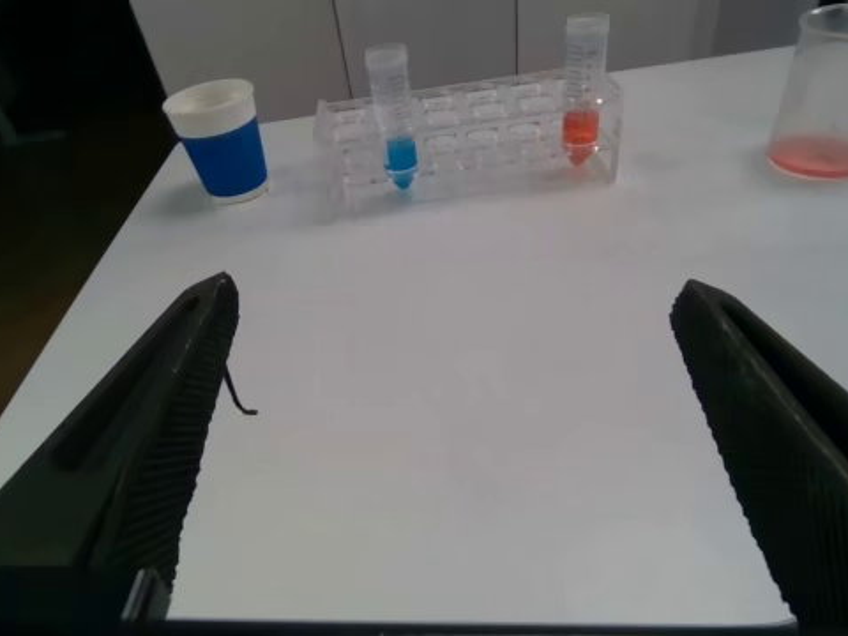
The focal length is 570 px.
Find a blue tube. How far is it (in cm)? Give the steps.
Location: (398, 121)
Endpoints: (383, 44), (411, 186)
Size in pixels = √((411 - 383)² + (186 - 44)²) = 145 px
Real size ≈ 10.9 cm
Distance from the camera = focal length · real size / size in pixels = 570 · 10.9 / 145 = 42.8 cm
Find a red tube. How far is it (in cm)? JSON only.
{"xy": [585, 89], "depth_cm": 43.1}
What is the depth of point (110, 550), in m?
0.065
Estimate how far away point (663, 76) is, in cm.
61.3
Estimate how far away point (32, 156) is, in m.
2.821
